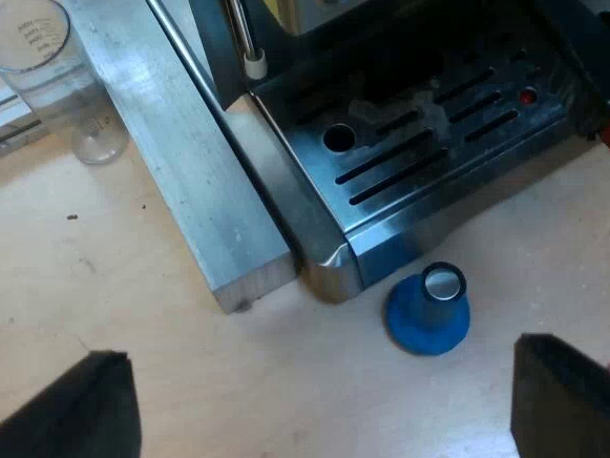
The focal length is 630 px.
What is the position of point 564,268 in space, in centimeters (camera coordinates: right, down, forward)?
(16.3, 2.5, 40.1)

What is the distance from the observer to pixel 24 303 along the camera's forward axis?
0.413m

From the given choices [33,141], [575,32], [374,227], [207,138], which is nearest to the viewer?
[575,32]

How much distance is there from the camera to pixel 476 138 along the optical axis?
1.239 ft

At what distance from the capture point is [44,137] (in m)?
0.461

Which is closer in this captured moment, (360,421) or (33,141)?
(360,421)

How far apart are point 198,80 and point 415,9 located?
0.477 ft

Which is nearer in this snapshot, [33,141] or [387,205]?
[387,205]

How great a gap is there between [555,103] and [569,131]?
0.019 metres

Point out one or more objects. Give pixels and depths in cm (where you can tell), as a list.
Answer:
- long metal bar (173,129): 39.8 cm
- measuring glass (42,60)
- wooden table (121,286): 41.3 cm
- blue tamper (428,309): 33.8 cm
- steam wand (244,28): 34.2 cm
- espresso machine (404,117): 38.5 cm

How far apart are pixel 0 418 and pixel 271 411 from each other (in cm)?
16.4

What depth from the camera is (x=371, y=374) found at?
38.2cm

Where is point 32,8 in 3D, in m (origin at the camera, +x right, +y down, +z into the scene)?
(-0.156, -0.125, 0.371)

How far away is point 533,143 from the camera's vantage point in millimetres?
375

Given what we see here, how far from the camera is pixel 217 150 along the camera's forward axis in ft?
1.279

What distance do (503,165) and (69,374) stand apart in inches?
12.40

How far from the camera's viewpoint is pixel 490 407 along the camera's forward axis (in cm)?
37.2

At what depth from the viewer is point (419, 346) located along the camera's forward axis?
1.229 feet
